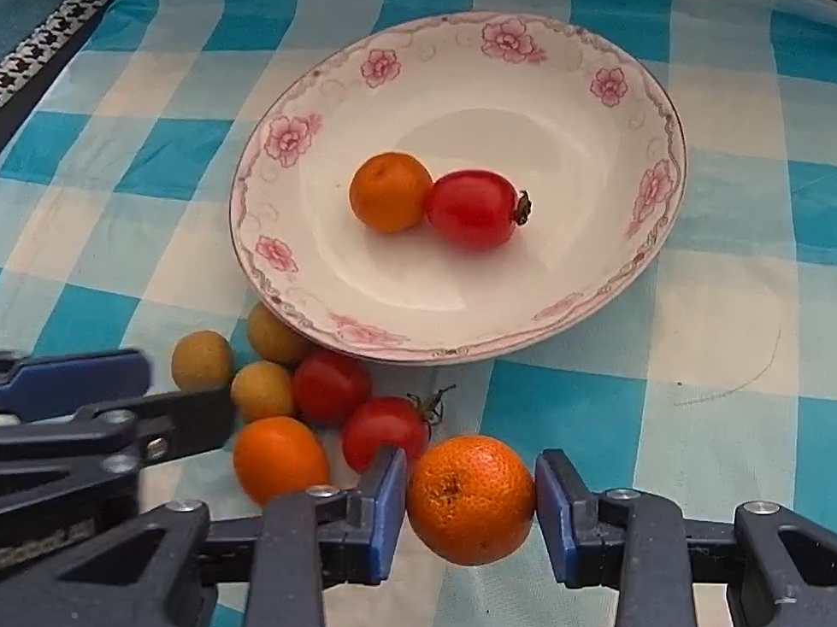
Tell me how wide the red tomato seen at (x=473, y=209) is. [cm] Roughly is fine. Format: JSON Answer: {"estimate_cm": 4}
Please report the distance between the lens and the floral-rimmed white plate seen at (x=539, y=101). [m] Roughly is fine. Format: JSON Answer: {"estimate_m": 0.28}
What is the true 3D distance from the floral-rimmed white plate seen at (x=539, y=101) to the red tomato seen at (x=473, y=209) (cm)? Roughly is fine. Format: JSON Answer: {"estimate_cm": 8}
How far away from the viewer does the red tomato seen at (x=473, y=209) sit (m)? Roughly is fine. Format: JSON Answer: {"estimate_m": 0.23}
